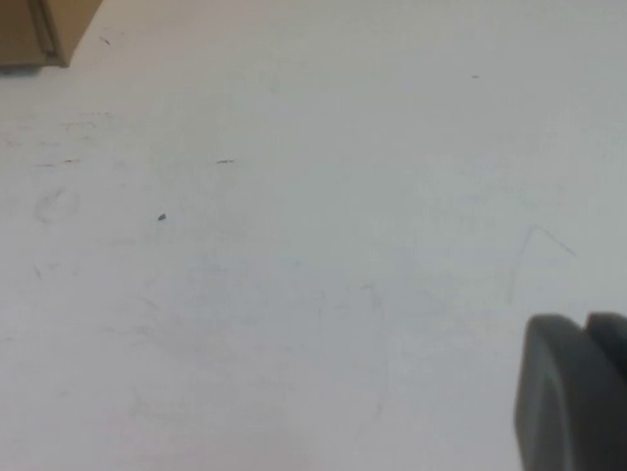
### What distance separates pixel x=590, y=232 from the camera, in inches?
12.5in

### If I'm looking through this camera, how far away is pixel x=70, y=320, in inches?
11.6in

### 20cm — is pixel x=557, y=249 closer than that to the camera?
nope

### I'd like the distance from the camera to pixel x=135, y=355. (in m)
0.280m

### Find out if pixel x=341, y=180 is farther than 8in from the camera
yep

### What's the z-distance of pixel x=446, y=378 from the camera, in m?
0.267m

